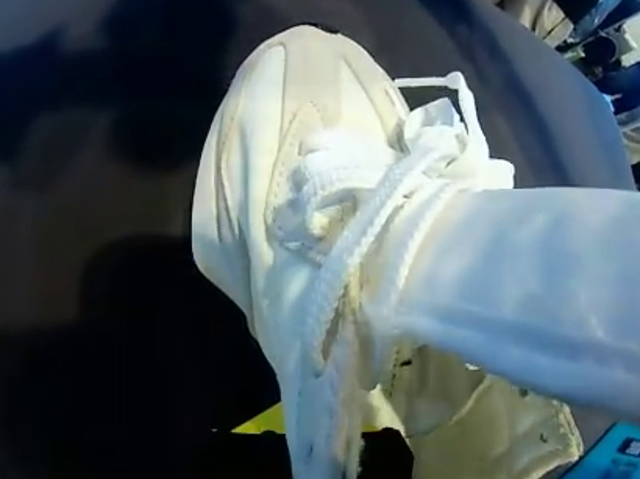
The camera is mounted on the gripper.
**So how far away from us is the point at [85, 256] in this picture?**
135mm

**what is distance of the point at [47, 116] to the camera**
137mm

**The point at [525, 39] is how far from the point at [42, 319]?**
615mm

**What's farther from the viewpoint: the point at [42, 319] or the point at [461, 64]?**
The point at [461, 64]

**Compute the depth of the point at [525, 39] in camera coordinates.**
358mm

